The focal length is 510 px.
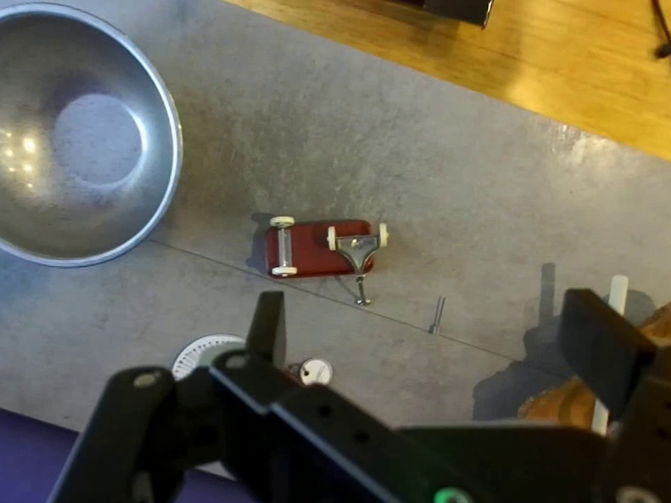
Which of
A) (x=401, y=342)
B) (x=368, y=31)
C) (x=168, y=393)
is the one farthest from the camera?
(x=368, y=31)

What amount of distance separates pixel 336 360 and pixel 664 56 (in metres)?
0.966

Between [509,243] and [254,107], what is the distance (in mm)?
264

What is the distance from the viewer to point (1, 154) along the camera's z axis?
1.470ft

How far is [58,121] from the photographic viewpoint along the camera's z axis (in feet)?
1.514

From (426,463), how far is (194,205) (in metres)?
0.430

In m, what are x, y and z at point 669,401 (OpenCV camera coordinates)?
(0.061, 0.027, 0.094)

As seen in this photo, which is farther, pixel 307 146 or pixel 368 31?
pixel 368 31

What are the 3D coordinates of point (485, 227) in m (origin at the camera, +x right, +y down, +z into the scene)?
(0.138, -0.022, 0.476)

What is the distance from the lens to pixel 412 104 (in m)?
0.454

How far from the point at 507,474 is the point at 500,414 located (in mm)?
466

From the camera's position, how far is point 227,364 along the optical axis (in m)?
0.114

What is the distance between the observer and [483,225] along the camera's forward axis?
1.561 feet

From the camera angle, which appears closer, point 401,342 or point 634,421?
point 634,421

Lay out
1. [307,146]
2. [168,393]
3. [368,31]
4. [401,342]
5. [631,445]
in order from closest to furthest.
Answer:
[631,445], [168,393], [307,146], [401,342], [368,31]

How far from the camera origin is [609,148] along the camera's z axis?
459mm

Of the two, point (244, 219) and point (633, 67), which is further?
point (633, 67)

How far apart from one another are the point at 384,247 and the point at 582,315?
1.100 feet

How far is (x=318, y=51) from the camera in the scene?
0.446 meters

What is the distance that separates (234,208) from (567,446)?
1.356ft

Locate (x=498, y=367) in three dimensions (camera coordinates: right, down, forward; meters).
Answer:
(0.158, 0.113, 0.503)

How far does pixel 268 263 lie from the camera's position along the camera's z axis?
1.489 feet

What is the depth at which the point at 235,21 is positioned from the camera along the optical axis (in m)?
0.442
